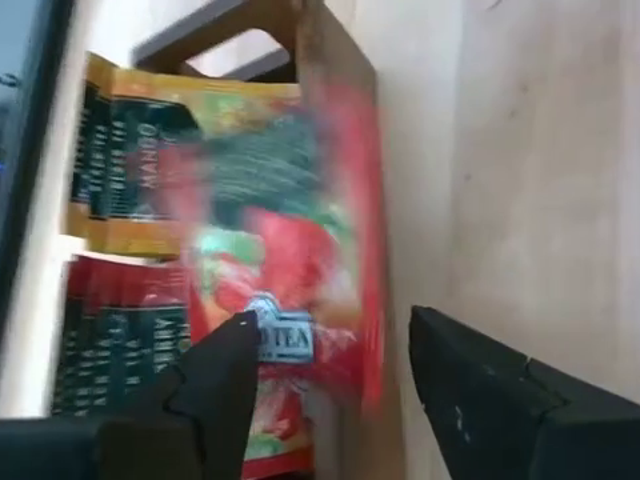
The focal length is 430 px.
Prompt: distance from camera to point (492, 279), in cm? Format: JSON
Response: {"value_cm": 14.1}

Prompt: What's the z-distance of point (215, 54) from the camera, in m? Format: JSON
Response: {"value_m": 0.219}

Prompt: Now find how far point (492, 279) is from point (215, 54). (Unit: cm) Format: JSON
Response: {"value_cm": 17.2}

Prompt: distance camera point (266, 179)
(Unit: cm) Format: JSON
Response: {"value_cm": 13.5}

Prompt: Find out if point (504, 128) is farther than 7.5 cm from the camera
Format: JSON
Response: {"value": true}

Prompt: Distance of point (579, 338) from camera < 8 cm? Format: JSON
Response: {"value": false}

